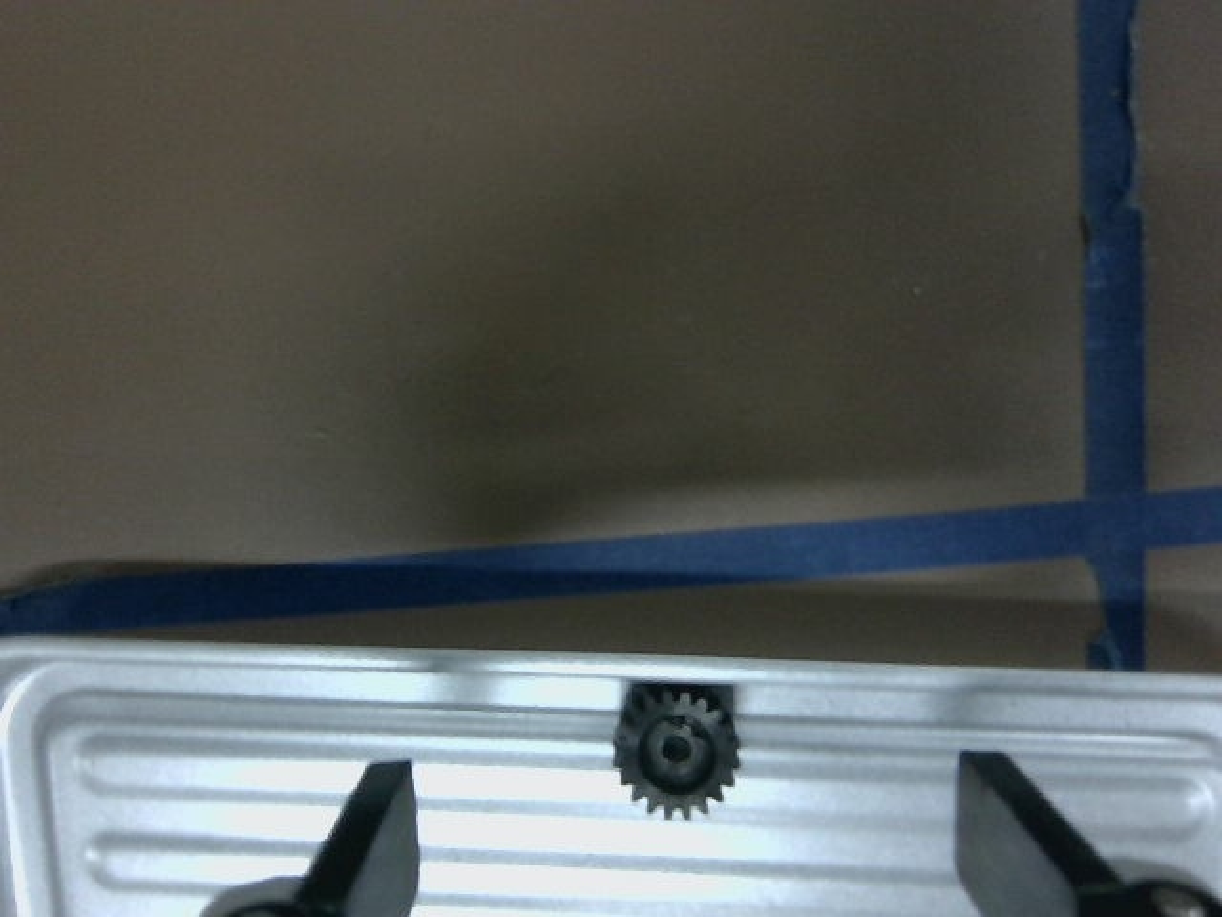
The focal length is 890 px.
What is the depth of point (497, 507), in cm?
15.8
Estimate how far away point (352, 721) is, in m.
0.16
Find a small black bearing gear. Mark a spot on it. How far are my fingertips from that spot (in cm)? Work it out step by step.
Where the fingertips would meet: pixel (680, 778), depth ≈ 16.0 cm
Small black bearing gear: pixel (676, 744), depth ≈ 15.1 cm
Ahead = object depth - fingertip depth = 15.1 - 16.0 = -0.9 cm
Right of the fingertips ≈ -0.1 cm
Down from the fingertips ≈ -0.9 cm
Total distance = sqrt(ahead^2 + right^2 + down^2) = sqrt((-0.9)^2 + (-0.1)^2 + (-0.9)^2) = 1.3 cm
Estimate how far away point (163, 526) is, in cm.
16.3
